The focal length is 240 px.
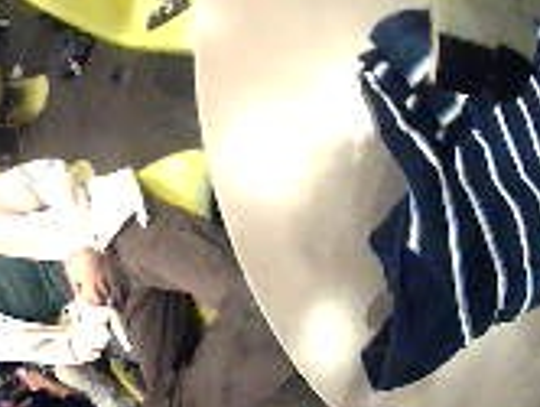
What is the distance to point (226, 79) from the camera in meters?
0.210

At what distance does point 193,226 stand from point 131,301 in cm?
26.1

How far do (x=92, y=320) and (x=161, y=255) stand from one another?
1.062ft

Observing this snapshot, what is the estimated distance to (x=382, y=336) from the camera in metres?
0.175

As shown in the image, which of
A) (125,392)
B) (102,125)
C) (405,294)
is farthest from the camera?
(102,125)

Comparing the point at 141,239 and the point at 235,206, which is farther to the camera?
the point at 141,239

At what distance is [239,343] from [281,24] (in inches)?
16.49

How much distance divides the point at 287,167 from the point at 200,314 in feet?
1.667

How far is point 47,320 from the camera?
393 millimetres

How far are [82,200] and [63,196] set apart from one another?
2.03 inches

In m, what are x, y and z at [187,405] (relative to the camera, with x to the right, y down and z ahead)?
(-0.128, 0.367, 0.336)

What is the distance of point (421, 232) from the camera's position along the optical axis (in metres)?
0.162

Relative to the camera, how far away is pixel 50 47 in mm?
1434

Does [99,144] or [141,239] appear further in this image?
[99,144]

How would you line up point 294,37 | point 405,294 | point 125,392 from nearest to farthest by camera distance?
1. point 405,294
2. point 294,37
3. point 125,392

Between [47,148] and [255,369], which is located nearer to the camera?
[255,369]

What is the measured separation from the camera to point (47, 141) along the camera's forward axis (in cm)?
158.8

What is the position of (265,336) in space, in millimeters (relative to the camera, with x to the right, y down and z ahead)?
(1, 214, 363)

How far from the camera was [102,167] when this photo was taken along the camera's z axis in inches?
53.56

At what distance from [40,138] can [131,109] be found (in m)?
1.423

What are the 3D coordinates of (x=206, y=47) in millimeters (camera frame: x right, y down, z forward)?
(-54, -155, 211)

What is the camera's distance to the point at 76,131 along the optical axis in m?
1.419

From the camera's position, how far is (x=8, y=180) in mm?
382
